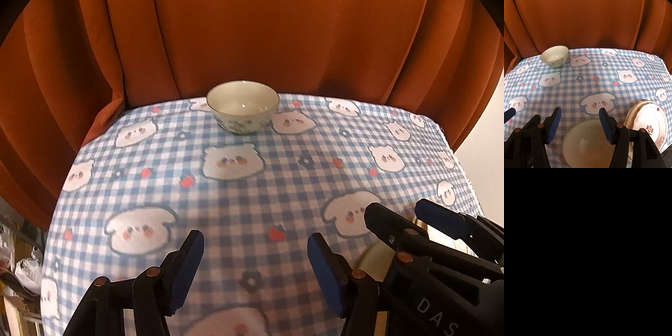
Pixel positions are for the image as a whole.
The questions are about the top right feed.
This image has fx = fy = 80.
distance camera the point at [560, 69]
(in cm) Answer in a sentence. The camera sees the point at [560, 69] at a depth of 36.1 centimetres.
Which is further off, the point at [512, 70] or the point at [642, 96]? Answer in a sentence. From the camera's viewpoint, the farther of the point at [512, 70] and the point at [642, 96] is the point at [512, 70].
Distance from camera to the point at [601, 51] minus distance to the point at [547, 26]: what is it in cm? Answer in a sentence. Measured from the camera, the point at [601, 51] sits behind the point at [547, 26] by 14.7 centimetres.
